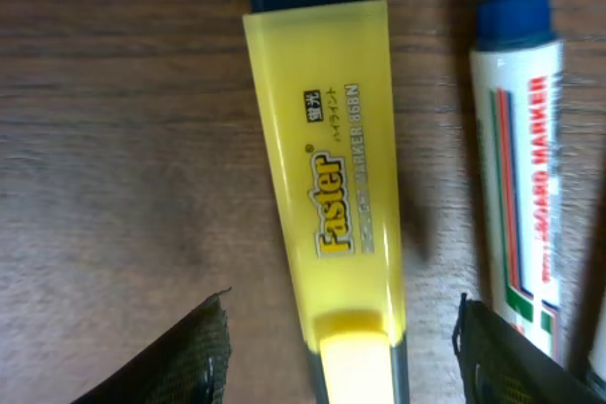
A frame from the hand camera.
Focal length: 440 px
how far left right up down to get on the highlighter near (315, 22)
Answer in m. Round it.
0.01 to the left / 0.06 up

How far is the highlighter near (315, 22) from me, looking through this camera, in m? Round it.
0.07

